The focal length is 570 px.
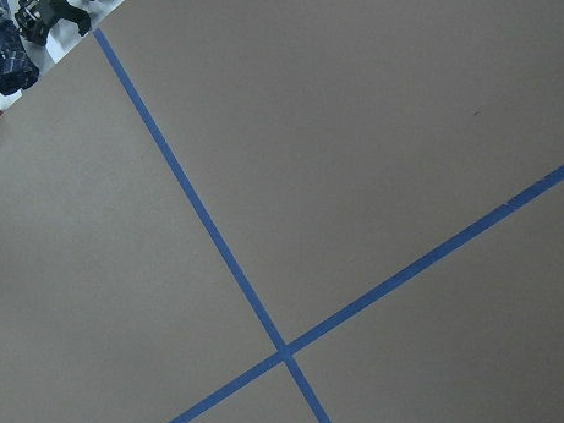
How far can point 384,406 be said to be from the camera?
0.49m

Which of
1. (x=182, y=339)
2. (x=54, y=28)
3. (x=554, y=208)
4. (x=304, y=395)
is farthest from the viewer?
(x=54, y=28)

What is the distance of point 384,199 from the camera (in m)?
0.50

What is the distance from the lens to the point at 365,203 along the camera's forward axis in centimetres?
50.8

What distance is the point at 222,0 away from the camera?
57.1 cm

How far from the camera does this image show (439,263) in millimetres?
482

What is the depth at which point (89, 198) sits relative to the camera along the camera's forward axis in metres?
0.62

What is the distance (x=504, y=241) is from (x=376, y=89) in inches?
6.80

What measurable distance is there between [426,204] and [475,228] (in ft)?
0.15

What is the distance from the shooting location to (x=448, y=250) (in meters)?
0.48

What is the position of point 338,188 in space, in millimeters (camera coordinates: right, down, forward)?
(51, -21, 518)

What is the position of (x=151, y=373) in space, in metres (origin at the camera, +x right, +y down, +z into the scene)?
(-0.133, 0.165, 0.580)

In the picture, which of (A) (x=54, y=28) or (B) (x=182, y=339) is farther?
(A) (x=54, y=28)

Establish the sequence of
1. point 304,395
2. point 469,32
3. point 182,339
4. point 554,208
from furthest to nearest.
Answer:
point 182,339, point 304,395, point 469,32, point 554,208

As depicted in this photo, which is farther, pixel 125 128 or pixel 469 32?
pixel 125 128

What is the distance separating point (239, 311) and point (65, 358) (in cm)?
21.5

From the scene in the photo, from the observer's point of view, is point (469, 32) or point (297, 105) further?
point (297, 105)

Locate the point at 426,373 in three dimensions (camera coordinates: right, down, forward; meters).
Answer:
(0.123, 0.138, 0.481)

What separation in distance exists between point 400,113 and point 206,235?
221 mm

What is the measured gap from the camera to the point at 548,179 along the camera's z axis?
0.45 metres

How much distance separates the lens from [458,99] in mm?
483

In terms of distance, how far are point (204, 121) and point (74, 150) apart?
16.3 centimetres

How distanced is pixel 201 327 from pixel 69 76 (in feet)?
1.03
